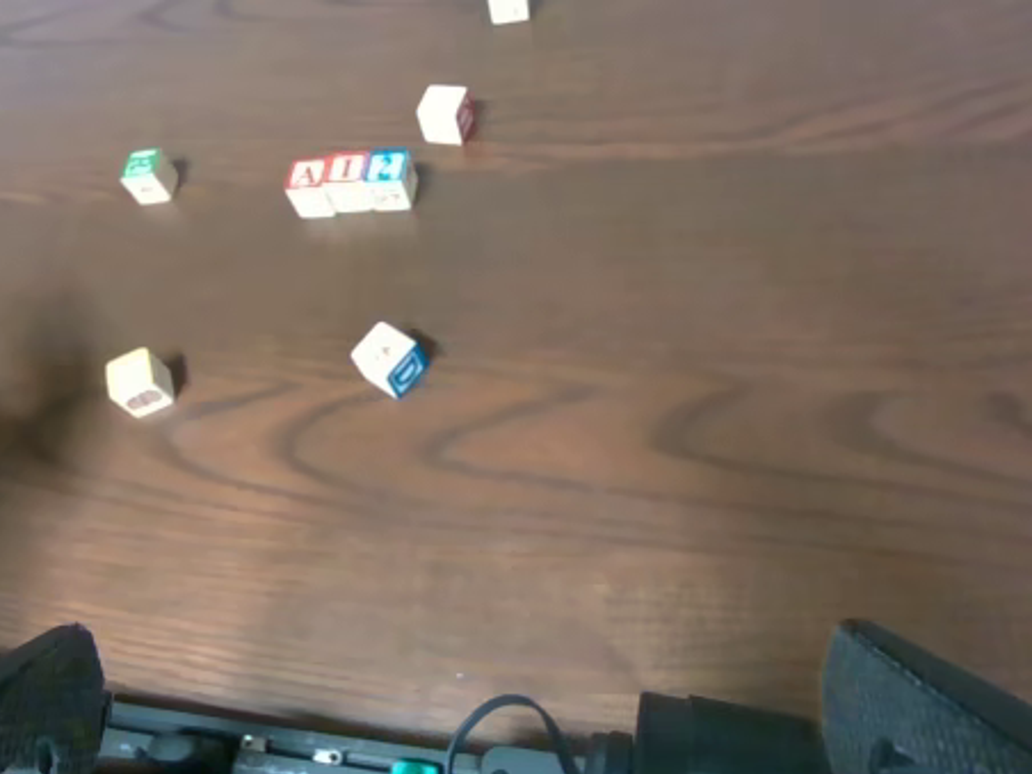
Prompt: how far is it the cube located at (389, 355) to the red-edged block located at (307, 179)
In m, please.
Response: Straight line: 0.174 metres.

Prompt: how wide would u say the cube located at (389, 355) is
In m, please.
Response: That'd be about 0.041 metres.

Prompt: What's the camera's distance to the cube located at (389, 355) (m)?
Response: Depth: 0.453 metres.

